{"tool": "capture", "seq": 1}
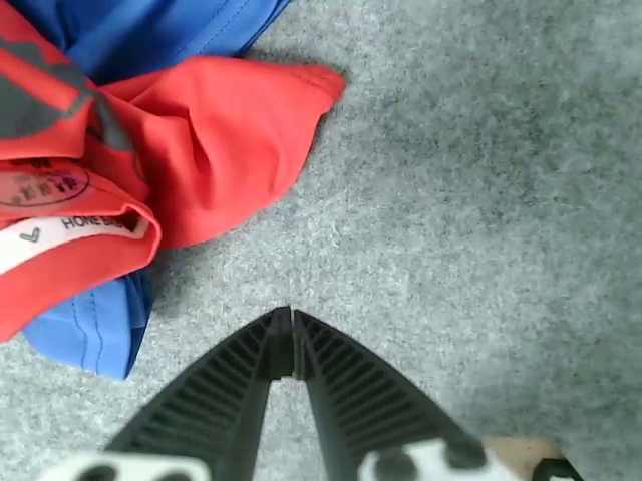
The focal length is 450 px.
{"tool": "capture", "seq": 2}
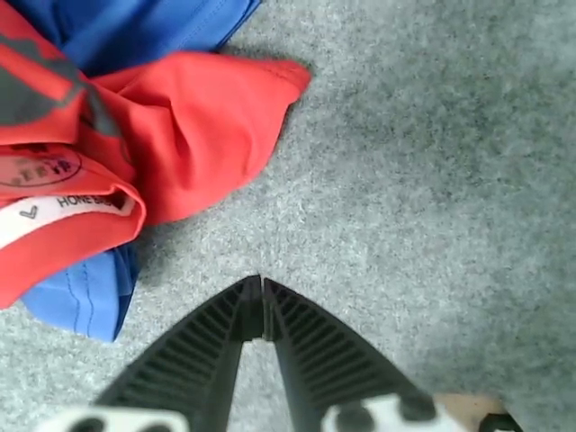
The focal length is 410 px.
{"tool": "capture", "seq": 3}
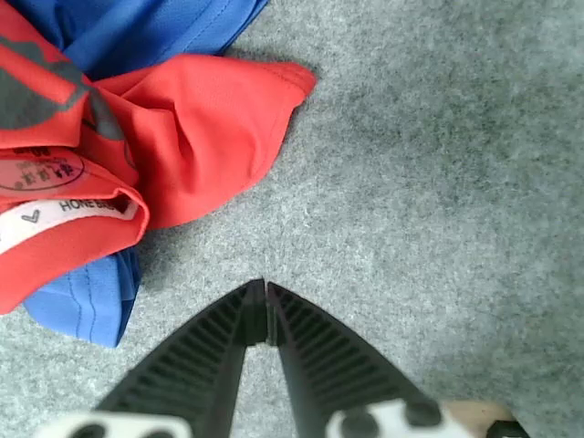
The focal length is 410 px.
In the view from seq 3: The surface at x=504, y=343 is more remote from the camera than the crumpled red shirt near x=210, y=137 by 2.7 centimetres.
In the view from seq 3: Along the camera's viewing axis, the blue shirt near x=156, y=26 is 18.2 centimetres out.
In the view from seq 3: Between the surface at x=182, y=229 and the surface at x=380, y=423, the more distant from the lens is the surface at x=182, y=229.
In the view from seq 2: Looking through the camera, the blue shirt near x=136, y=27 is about 18.1 centimetres away.
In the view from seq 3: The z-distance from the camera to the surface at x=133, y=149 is 17.3 centimetres.
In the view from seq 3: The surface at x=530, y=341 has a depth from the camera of 20.1 centimetres.
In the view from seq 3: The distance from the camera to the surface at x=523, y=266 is 19.4 centimetres.
